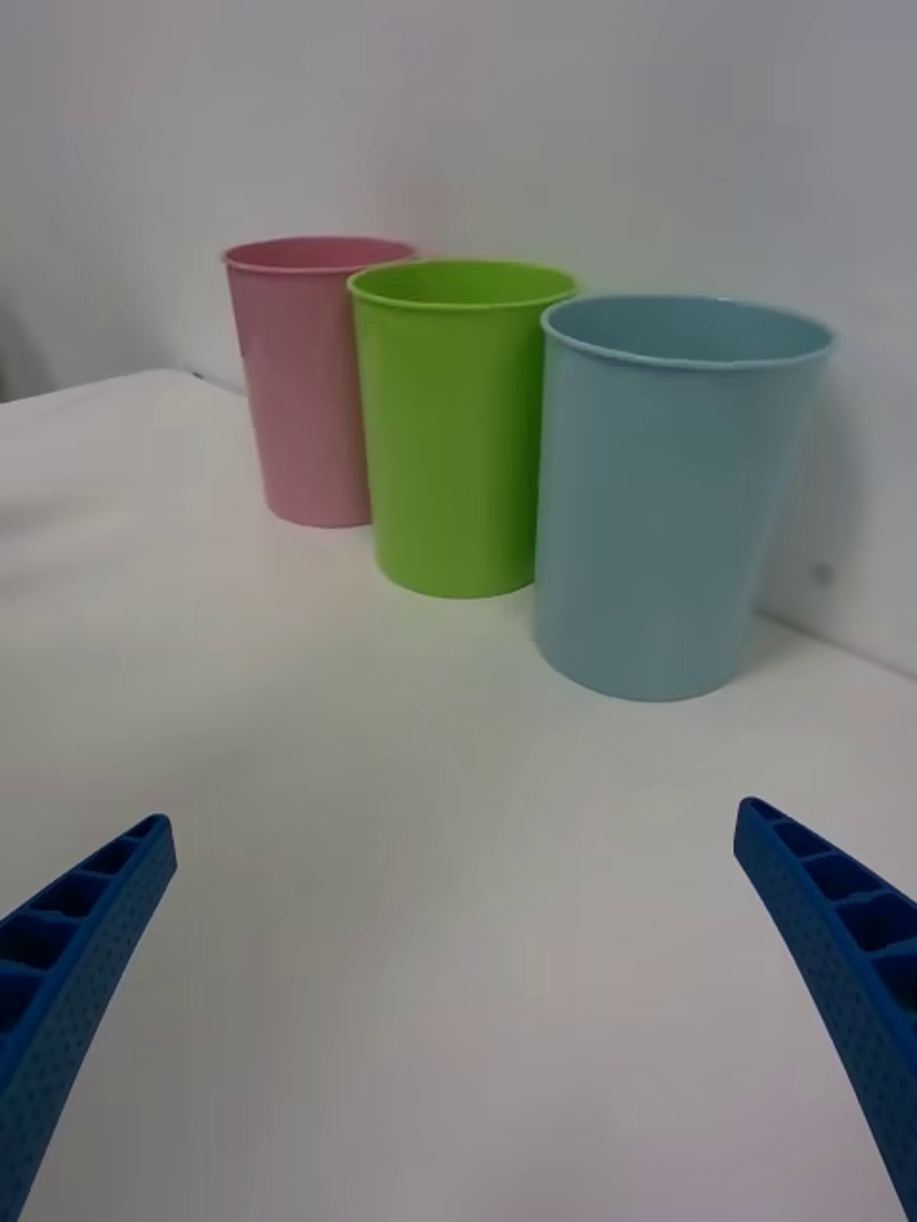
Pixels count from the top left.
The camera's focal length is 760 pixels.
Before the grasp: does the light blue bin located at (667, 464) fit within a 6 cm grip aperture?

No

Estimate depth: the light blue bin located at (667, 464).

~39.6 cm

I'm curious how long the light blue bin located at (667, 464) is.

~26.4 cm

